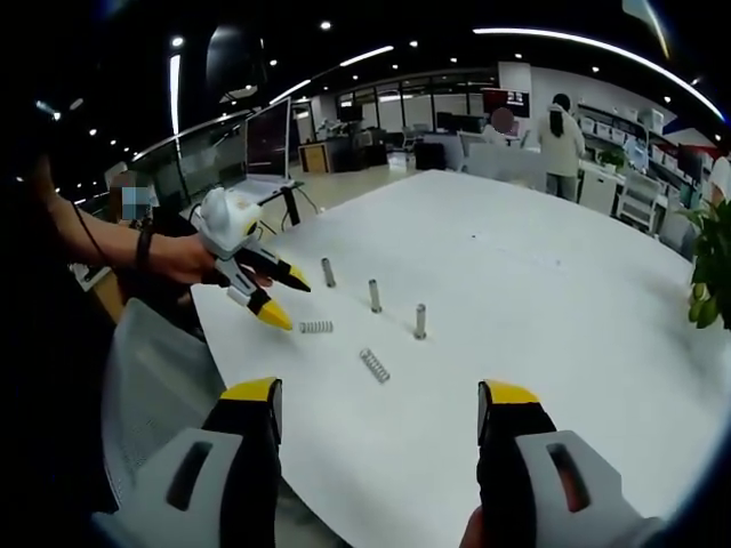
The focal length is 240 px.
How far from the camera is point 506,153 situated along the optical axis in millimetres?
1022

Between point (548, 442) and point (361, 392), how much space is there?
0.847 ft

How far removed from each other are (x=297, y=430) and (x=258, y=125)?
0.814 metres

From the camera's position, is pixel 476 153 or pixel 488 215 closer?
pixel 488 215

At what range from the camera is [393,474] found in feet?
0.608

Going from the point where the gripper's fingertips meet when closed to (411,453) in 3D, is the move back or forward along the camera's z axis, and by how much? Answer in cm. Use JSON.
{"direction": "forward", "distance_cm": 7.7}

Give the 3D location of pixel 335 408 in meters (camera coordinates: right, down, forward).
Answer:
(-0.047, 0.153, 0.256)

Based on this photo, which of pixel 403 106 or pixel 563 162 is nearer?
pixel 563 162

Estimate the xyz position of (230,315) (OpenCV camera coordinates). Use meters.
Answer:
(-0.281, 0.071, 0.407)

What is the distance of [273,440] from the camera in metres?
0.065

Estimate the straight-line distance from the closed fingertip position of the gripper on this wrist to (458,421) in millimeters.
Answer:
164

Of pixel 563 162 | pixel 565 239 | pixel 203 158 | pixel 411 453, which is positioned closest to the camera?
pixel 411 453

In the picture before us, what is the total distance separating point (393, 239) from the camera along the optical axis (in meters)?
0.568

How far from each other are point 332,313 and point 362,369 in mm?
122

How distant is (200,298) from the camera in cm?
46.5

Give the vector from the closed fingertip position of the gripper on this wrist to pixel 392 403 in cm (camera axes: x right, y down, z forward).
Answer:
(1.6, 8.3, 12.9)

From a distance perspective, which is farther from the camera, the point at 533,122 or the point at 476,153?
the point at 533,122

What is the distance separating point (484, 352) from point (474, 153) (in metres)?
1.176

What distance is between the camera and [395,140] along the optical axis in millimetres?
5008

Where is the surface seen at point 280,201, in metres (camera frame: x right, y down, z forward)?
(-1.459, -1.199, 3.405)

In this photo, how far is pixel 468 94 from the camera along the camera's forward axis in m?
4.047

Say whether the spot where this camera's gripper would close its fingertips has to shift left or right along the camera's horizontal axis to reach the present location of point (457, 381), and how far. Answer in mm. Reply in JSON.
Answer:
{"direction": "right", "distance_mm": 97}

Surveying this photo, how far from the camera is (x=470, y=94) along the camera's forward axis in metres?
4.026

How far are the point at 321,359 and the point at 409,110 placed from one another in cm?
619.8

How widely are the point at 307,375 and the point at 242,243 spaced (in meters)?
0.197

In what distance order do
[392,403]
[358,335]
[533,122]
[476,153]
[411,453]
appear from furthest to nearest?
[533,122], [476,153], [358,335], [392,403], [411,453]

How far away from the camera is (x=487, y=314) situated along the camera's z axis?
13.57 inches
